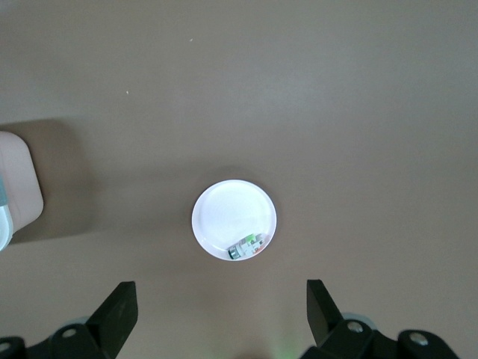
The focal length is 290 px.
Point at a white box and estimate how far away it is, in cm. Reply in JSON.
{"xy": [16, 188], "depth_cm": 53.1}
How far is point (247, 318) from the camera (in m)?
0.696
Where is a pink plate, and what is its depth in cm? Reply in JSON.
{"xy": [224, 209], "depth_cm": 64.0}
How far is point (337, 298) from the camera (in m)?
0.691
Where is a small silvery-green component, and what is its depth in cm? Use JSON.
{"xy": [247, 246], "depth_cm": 62.8}
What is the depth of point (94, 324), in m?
0.114
